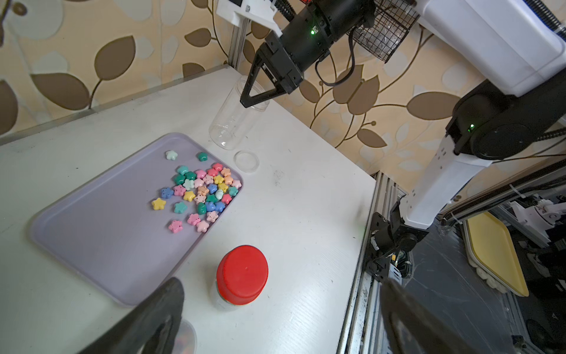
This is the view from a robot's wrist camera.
the red lid located at column 242, row 272 grasp width:
0.067m.
closest to lens, the red lid located at column 242, row 272 or the jar located at column 234, row 119:
The red lid.
